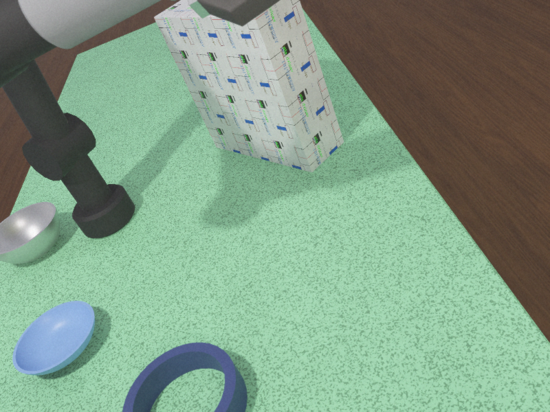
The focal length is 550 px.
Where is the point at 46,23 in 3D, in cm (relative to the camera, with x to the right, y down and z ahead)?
(-13.8, -11.0, 32.9)

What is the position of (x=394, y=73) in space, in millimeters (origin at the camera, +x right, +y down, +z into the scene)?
(480, -533, 2188)

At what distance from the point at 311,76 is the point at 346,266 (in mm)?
216

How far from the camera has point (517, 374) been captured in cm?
36.3

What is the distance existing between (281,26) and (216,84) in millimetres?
129

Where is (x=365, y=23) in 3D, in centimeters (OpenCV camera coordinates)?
(44.3, -89.5, 267.9)

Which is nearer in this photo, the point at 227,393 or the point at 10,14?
the point at 10,14

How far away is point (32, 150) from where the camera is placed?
599 millimetres

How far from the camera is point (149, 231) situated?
0.644 metres

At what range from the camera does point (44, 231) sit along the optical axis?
652 mm

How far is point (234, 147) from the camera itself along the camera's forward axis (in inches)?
28.11

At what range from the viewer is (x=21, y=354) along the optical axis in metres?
0.525

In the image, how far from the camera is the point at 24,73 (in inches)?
21.60

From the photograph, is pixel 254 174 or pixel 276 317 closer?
pixel 276 317

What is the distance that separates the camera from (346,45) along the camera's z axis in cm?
255.2

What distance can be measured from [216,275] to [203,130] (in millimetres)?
320

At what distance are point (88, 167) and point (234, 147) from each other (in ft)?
0.605

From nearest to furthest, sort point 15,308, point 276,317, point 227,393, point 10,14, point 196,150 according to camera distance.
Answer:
1. point 10,14
2. point 227,393
3. point 276,317
4. point 15,308
5. point 196,150

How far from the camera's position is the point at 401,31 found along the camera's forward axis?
8.105ft

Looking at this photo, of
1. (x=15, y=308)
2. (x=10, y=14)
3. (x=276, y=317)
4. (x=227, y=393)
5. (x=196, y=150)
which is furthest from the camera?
(x=196, y=150)

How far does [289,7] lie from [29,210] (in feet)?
1.408

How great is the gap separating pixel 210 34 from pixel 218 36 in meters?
0.015

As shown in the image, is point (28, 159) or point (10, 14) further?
point (28, 159)
